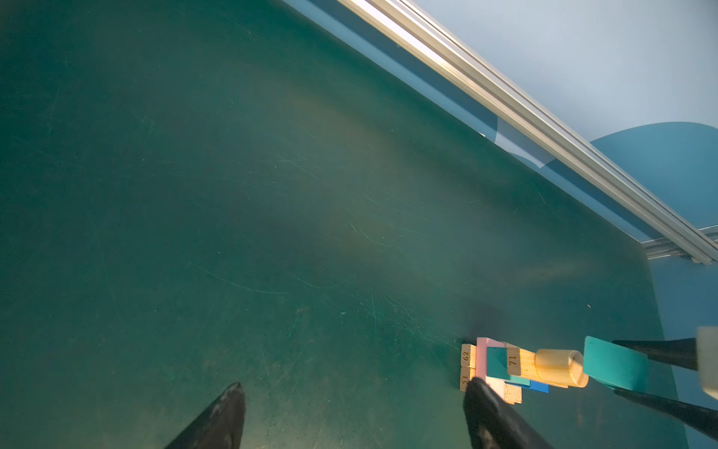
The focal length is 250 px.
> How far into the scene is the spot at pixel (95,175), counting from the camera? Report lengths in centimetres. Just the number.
20
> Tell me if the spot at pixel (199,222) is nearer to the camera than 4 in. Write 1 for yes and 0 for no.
0
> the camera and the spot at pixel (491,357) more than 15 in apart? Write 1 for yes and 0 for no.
0
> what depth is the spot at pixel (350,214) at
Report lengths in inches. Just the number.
11
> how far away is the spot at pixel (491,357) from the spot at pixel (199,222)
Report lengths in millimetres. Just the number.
325
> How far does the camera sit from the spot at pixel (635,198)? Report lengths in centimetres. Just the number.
43
